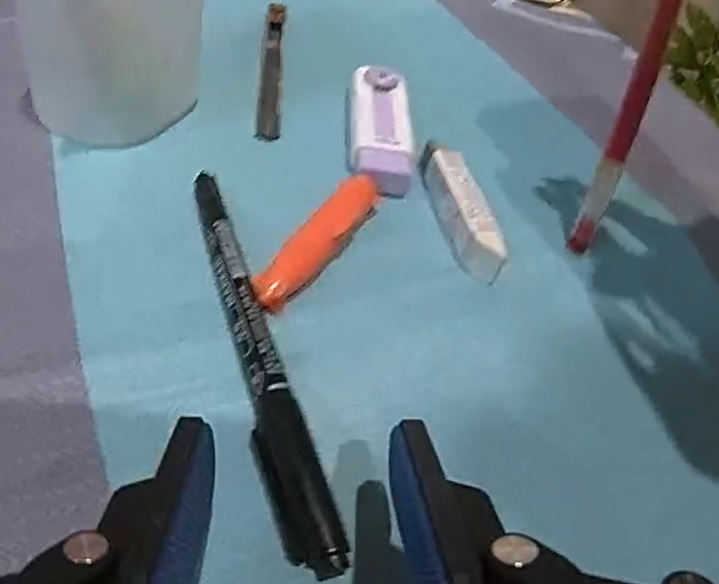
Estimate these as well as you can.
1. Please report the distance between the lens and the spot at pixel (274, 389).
14.7 centimetres.
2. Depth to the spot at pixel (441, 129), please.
26.1 centimetres.
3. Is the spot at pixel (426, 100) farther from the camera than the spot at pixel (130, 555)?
Yes.
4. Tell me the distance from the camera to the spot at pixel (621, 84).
34.9 centimetres.
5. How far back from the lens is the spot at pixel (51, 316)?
15.7 centimetres.
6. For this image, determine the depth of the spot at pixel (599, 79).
34.5 centimetres.
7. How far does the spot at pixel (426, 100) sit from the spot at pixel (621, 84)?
16.4 centimetres.
